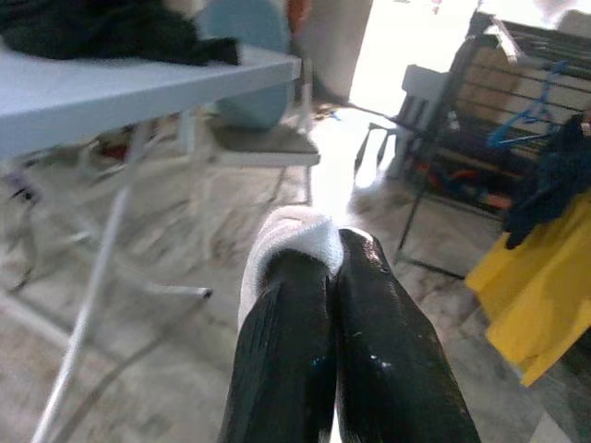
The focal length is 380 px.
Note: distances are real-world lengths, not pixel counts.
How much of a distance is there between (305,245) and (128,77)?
477 mm

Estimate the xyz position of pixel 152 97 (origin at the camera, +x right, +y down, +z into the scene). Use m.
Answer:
(-0.174, -0.151, 0.451)

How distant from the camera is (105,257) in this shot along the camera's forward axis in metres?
0.763

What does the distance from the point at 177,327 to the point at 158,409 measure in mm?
208

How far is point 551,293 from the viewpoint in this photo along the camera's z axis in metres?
0.914

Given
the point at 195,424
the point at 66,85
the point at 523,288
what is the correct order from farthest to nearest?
the point at 523,288 > the point at 195,424 > the point at 66,85

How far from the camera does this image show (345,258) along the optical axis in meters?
0.079

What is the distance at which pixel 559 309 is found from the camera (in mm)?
898

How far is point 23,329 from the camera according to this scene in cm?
88.9

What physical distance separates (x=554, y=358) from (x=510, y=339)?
0.115 m

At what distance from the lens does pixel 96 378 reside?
838mm

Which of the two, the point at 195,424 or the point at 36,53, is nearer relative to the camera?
the point at 36,53

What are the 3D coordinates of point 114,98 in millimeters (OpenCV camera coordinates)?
(-197, -134, 404)

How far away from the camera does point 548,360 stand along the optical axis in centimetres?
90.8

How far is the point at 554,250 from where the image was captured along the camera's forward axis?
95.7 cm

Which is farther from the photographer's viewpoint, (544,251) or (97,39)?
(544,251)

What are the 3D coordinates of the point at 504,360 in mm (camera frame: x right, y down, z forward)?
(628, 419, 1137)

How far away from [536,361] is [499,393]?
151mm

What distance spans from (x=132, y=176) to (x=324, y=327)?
761mm

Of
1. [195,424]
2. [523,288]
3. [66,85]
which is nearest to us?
[66,85]

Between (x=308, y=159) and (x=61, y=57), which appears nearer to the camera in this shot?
(x=61, y=57)

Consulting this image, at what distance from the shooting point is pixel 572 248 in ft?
2.887

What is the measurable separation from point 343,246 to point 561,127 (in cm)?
100.4
